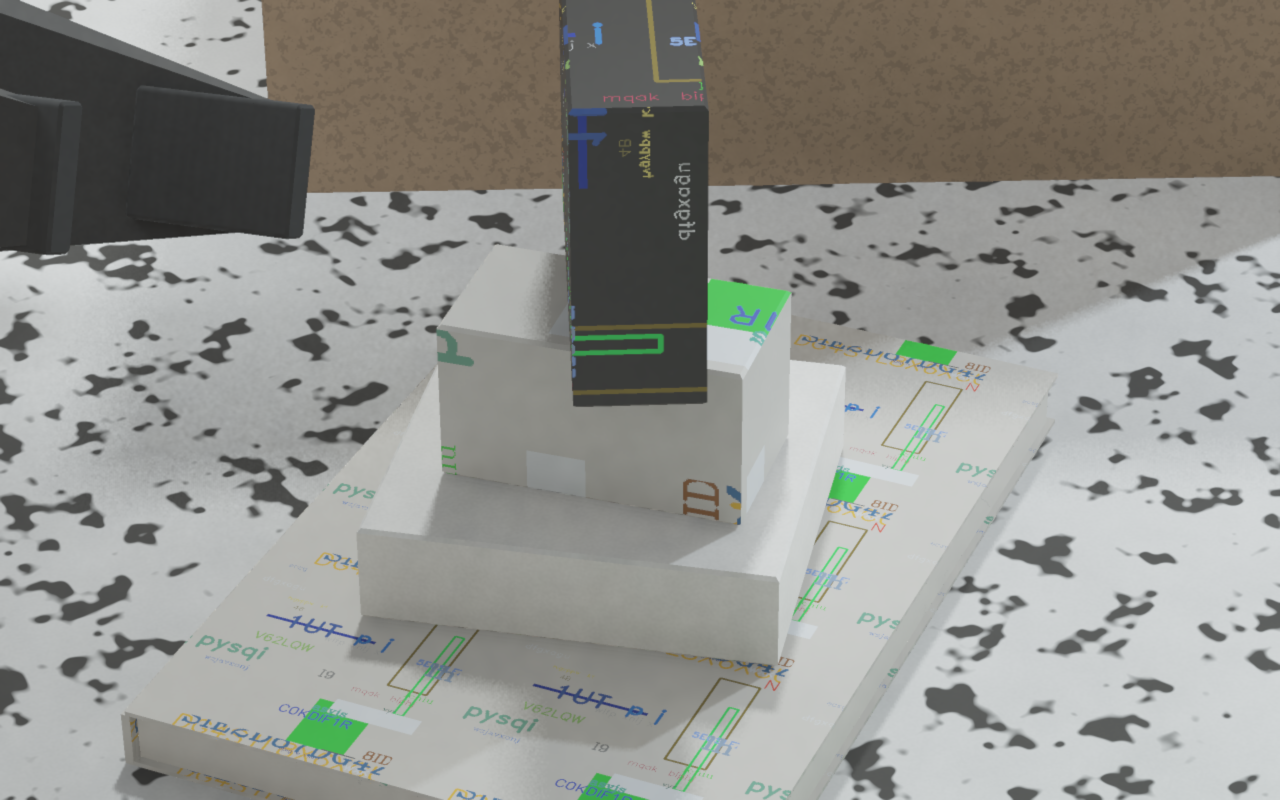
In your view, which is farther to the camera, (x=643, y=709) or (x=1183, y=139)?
(x=1183, y=139)

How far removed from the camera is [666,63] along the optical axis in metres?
0.72

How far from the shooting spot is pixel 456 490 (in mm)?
782

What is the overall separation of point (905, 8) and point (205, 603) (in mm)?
249

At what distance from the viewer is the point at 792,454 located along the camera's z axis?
0.79 m

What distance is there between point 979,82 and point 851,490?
0.548 feet

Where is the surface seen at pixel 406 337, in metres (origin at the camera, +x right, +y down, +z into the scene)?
(-0.056, -0.015, 0.902)

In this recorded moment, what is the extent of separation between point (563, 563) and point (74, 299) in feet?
0.67

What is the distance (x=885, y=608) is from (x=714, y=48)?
20.8cm

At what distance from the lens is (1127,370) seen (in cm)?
88.8

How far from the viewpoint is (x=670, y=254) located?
72.2 cm

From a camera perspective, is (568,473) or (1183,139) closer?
(568,473)

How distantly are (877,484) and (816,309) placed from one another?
9.8 centimetres

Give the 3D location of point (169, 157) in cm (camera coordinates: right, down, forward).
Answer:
(-7.3, -3.8, 58.4)

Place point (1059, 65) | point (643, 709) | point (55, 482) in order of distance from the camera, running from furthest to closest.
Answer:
point (1059, 65)
point (55, 482)
point (643, 709)

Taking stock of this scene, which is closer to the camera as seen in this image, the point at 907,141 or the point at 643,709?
the point at 643,709

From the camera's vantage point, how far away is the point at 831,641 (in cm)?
77.5

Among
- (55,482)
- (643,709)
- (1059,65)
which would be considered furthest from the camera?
(1059,65)

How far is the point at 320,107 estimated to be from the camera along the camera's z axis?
948mm

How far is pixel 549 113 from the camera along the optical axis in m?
0.95

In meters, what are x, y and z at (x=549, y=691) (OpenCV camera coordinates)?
(-0.018, 0.059, 0.761)

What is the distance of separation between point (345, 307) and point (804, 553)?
0.567 ft

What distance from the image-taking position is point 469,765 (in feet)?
2.43
